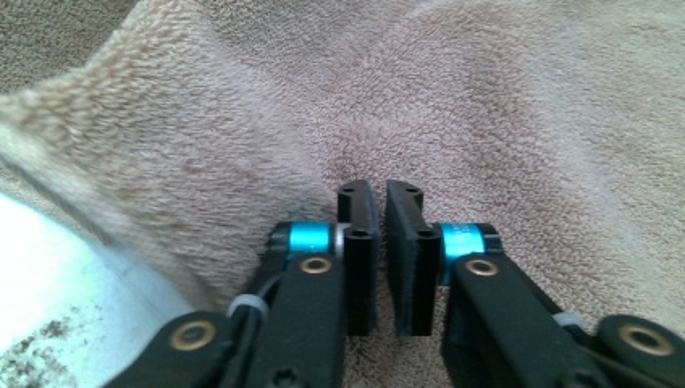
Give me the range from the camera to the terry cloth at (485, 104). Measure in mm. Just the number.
148
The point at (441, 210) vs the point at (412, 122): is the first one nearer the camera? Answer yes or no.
Yes
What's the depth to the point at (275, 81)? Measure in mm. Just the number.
129
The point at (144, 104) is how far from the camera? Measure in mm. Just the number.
99
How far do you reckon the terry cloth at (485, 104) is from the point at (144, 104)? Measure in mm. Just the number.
127
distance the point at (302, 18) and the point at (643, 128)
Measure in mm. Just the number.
150
